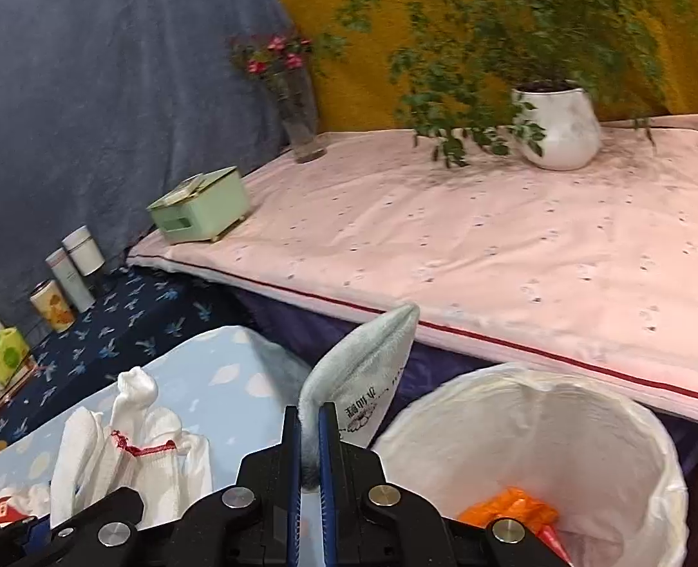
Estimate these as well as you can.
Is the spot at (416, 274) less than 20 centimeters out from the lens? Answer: no
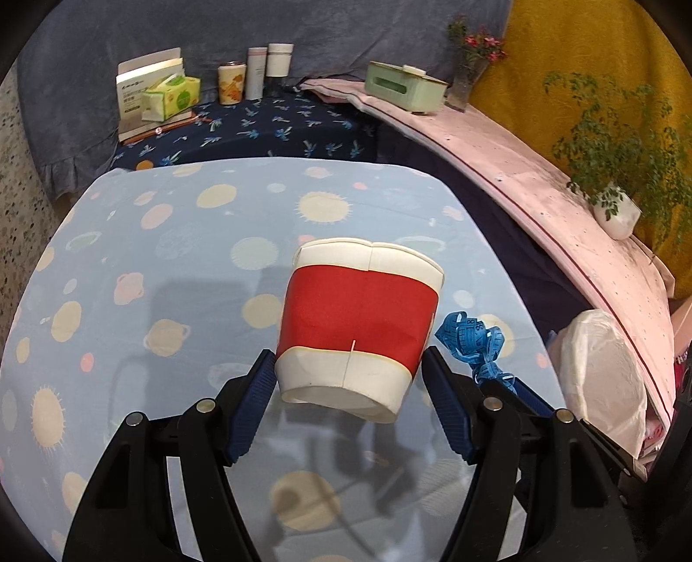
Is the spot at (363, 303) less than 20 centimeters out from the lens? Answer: yes
